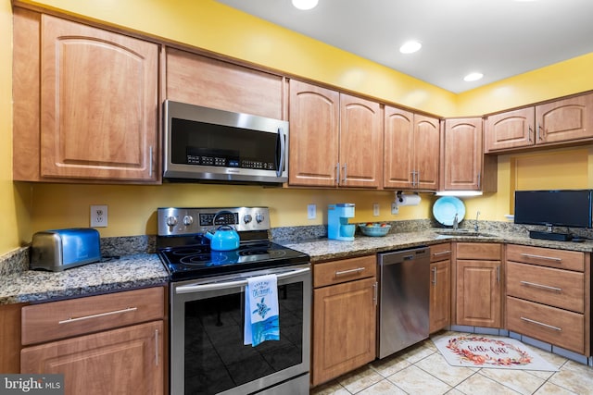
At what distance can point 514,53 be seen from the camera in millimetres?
2354

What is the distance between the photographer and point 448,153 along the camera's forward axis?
2.86m

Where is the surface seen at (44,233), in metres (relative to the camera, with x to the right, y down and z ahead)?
(-1.18, 0.17, 1.29)

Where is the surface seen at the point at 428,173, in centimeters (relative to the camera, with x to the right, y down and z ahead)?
(132, -24, 276)

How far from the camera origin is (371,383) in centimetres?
185

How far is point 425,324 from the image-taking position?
2254 millimetres

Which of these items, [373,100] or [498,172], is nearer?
[373,100]

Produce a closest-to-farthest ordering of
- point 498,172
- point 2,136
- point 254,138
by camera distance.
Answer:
point 2,136 < point 254,138 < point 498,172

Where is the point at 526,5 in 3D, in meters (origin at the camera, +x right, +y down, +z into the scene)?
(1.47, -1.23, 1.76)

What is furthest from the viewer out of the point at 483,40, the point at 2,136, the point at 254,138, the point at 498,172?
the point at 498,172

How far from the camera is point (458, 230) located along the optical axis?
9.84 feet

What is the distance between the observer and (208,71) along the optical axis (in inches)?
65.0

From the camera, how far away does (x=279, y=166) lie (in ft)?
5.92

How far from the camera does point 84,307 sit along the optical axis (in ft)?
3.54

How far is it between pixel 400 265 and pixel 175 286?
5.13 feet

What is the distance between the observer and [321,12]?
6.14ft

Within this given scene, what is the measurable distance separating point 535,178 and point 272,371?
3047mm

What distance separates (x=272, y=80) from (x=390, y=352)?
6.96ft

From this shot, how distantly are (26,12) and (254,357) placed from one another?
1951mm

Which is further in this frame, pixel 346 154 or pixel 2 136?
pixel 346 154

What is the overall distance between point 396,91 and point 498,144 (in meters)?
1.15

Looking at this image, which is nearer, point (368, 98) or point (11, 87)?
point (11, 87)

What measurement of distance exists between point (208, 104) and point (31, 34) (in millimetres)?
806
